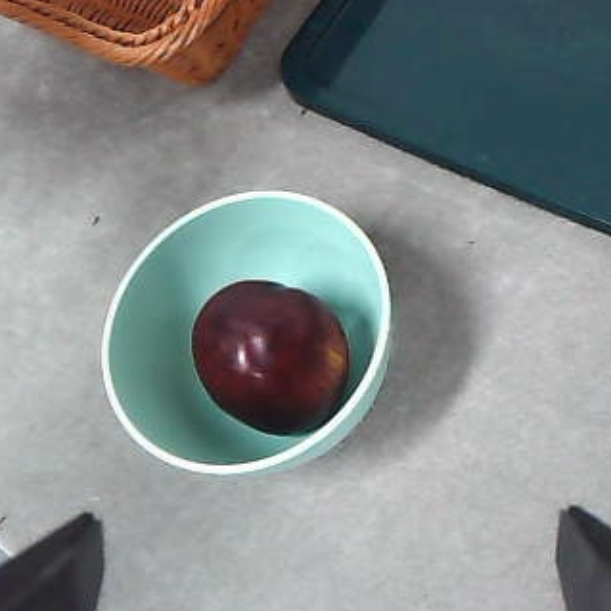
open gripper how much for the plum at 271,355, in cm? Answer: about 6.3 centimeters
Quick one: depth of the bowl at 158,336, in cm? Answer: about 36.7 centimeters
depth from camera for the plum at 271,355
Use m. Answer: about 0.327 meters
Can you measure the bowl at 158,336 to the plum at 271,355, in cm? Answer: about 6.5 centimeters
